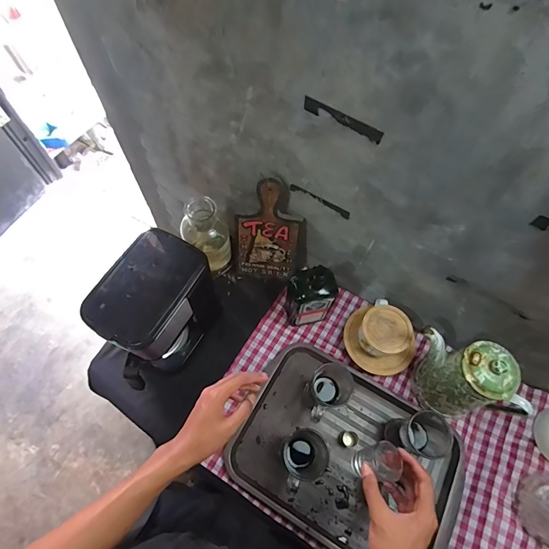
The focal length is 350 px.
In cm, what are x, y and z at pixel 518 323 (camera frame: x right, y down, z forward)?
(44.0, 8.9, 63.3)

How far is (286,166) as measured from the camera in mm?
623

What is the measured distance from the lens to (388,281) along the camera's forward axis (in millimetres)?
747

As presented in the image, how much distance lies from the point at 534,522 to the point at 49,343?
66.07 inches

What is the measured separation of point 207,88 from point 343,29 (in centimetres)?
27.4

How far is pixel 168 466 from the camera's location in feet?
1.41

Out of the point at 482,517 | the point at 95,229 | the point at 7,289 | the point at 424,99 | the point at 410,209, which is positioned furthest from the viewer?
the point at 95,229

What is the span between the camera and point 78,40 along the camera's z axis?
0.68 metres

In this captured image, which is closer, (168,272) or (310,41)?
(310,41)

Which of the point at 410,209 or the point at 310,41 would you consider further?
the point at 410,209

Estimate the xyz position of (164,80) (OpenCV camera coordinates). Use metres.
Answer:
(-0.203, -0.359, 0.647)

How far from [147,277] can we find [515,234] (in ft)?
1.80

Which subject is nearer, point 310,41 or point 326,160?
point 310,41

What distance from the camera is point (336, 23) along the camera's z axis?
393mm

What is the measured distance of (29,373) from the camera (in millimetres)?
1435

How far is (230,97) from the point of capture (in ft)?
1.89

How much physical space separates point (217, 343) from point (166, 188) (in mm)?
451

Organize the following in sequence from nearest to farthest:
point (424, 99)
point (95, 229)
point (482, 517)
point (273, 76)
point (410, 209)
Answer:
point (424, 99) → point (273, 76) → point (410, 209) → point (482, 517) → point (95, 229)

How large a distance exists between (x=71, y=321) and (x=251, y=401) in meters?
1.34

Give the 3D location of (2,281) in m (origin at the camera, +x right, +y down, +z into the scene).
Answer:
(-1.239, 0.030, 1.596)

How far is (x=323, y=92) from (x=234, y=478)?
678mm

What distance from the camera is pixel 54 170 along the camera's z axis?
6.315 feet

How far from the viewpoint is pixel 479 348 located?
1.974 ft
